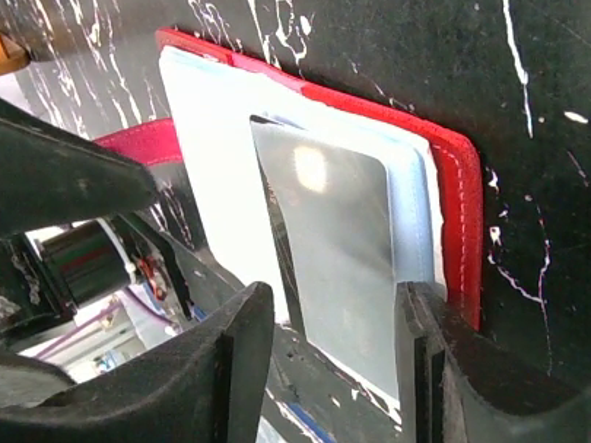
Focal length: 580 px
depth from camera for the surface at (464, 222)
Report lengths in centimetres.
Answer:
Depth: 12.3 centimetres.
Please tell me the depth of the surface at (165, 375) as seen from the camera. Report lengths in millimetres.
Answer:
88 millimetres or so.
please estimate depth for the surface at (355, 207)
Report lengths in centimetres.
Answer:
14.6 centimetres, roughly.
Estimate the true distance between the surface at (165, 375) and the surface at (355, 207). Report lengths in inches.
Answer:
Roughly 2.9 inches in a straight line.
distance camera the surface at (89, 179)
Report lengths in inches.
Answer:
7.7 inches or so.
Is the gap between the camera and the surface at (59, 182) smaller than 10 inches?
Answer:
Yes
